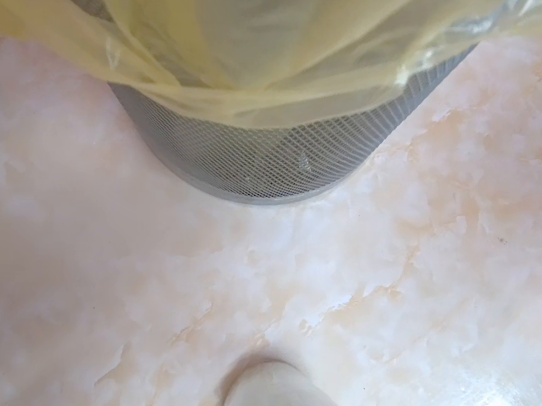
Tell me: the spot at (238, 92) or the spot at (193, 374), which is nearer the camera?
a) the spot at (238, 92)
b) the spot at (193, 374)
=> a) the spot at (238, 92)
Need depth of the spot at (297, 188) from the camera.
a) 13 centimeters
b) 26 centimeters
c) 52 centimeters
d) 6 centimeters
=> b) 26 centimeters
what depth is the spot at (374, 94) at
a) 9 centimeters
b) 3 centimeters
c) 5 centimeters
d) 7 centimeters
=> a) 9 centimeters
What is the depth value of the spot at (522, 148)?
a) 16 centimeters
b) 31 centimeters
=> b) 31 centimeters
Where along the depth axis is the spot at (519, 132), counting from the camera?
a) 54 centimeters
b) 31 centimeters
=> b) 31 centimeters
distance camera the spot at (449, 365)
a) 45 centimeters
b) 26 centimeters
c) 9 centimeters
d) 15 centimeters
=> b) 26 centimeters
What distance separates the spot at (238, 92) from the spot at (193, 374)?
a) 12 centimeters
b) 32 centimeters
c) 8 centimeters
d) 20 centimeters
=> d) 20 centimeters
